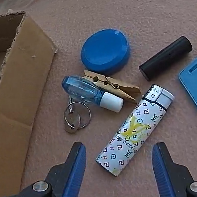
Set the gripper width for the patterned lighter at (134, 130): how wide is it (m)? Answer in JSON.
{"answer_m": 0.022}
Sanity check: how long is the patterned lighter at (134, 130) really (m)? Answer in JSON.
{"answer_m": 0.081}
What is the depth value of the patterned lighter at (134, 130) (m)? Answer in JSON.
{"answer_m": 0.161}
